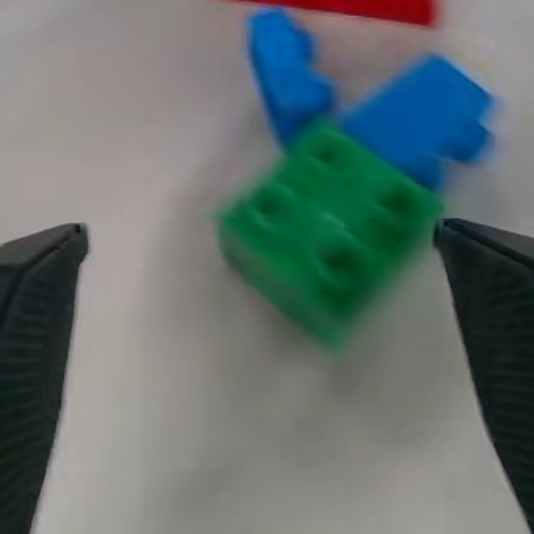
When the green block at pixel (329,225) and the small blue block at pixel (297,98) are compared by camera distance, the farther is the small blue block.
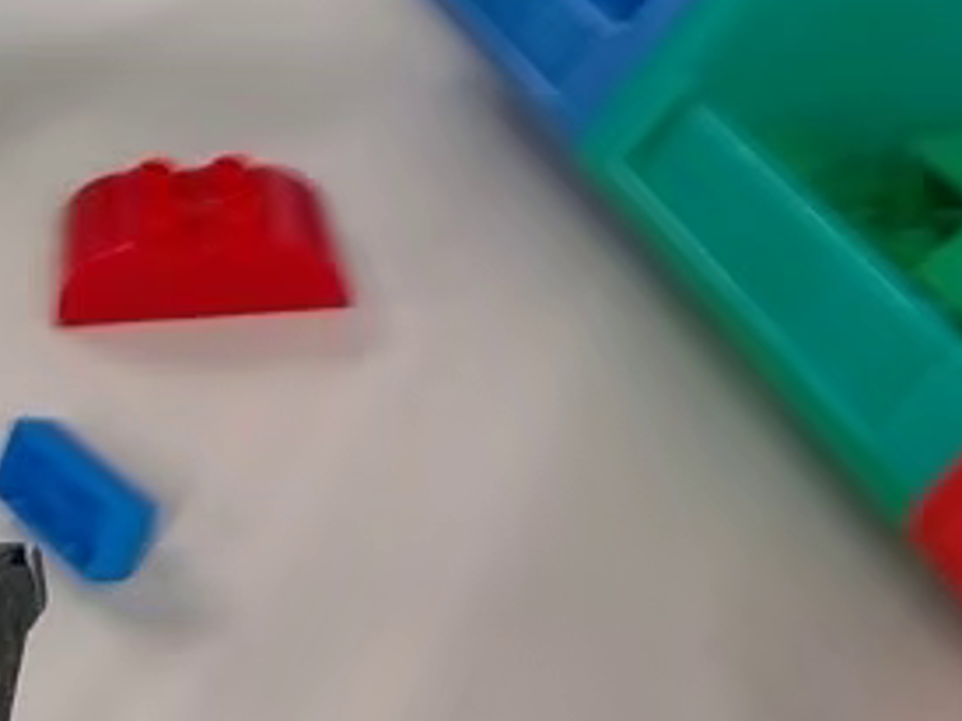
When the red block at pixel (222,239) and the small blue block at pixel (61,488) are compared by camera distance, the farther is the red block.
